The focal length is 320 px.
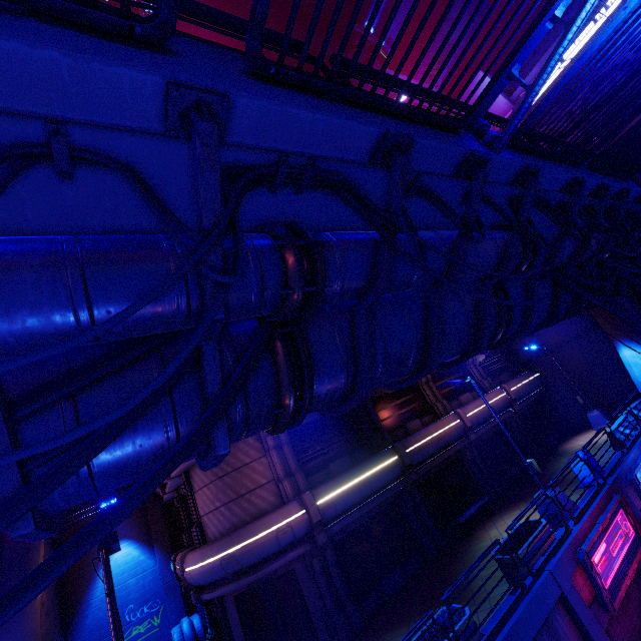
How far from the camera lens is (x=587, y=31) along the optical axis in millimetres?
19844

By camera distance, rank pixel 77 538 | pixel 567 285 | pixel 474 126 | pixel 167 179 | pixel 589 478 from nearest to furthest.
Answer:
pixel 77 538 → pixel 167 179 → pixel 474 126 → pixel 567 285 → pixel 589 478

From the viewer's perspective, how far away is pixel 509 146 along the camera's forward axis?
4809 mm

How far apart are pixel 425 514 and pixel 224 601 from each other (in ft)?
29.6

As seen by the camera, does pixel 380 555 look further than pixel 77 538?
Yes

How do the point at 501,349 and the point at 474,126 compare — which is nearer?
the point at 474,126

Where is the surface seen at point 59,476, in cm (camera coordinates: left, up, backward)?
(175, -104, -215)

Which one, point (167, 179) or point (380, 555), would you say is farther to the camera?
point (380, 555)

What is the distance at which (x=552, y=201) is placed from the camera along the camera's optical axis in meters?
6.64

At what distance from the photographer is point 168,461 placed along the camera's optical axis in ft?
8.47

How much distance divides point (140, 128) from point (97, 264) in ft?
3.25

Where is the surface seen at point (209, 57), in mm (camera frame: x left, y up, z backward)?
(823, 1956, -2385)

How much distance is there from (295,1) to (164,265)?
210 centimetres

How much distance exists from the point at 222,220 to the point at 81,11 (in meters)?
1.32

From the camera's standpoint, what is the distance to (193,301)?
269 cm

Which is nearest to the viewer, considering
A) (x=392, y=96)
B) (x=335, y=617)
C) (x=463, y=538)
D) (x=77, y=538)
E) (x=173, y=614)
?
(x=77, y=538)

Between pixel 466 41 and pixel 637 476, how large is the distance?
41.3 meters

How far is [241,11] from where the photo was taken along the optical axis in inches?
1721

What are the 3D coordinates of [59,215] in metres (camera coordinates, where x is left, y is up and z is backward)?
(2.06, 0.83, -2.53)

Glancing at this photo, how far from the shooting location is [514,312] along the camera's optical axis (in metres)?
6.83

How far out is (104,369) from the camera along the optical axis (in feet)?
9.10

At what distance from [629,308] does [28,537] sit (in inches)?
939

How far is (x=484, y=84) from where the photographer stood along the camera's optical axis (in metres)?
25.9
